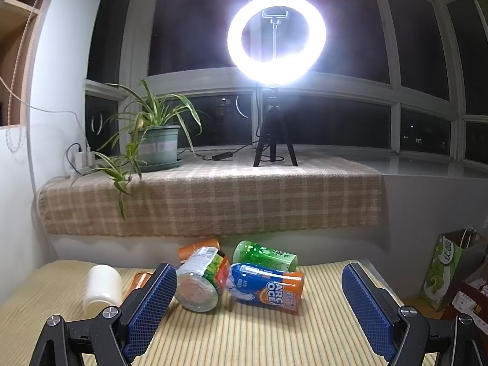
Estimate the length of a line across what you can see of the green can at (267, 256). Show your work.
True span ≈ 12.0 cm
Edges: (234, 251), (297, 261)
Apparent span = √((297 − 234)² + (261 − 251)²) = 64 px
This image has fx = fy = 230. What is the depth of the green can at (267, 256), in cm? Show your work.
Distance from the camera = focal length × true span ÷ apparent span = 230 × 12.0 ÷ 64 = 43.1 cm
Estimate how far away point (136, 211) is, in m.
0.445
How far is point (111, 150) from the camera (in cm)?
101.2
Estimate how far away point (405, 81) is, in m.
1.104
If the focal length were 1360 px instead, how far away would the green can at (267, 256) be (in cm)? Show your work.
Distance from the camera = focal length × true span ÷ apparent span = 1360 × 12.0 ÷ 64 = 255.0 cm
